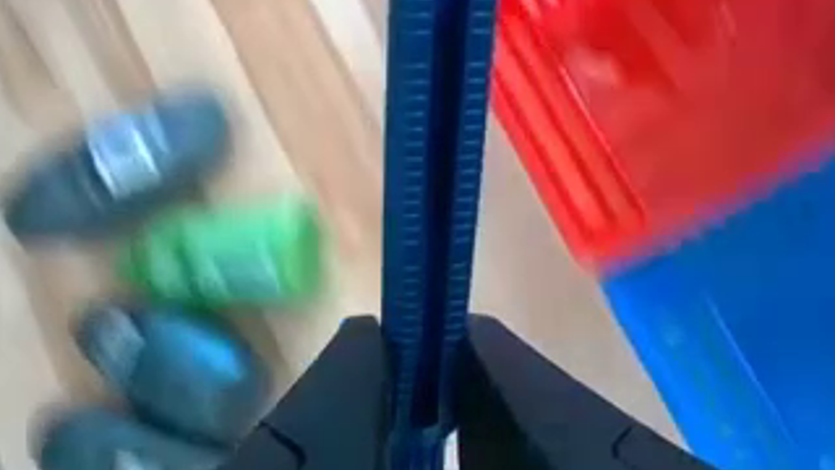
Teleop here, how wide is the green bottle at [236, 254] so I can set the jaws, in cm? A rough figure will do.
Probably around 4cm.

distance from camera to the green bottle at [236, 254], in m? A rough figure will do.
It's roughly 0.34m from the lens.

